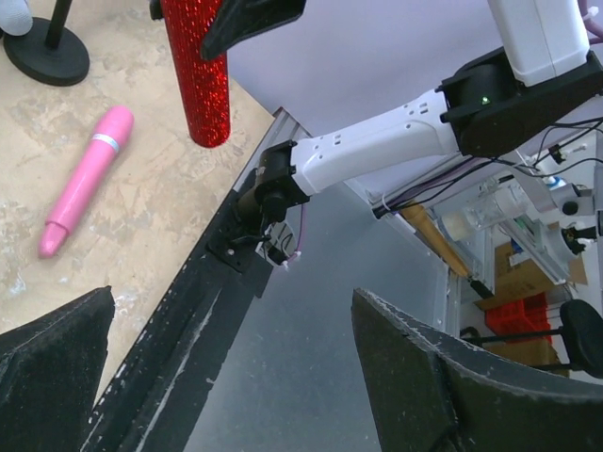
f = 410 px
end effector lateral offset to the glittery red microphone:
left by 0.028 m
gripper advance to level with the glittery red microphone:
0.187 m
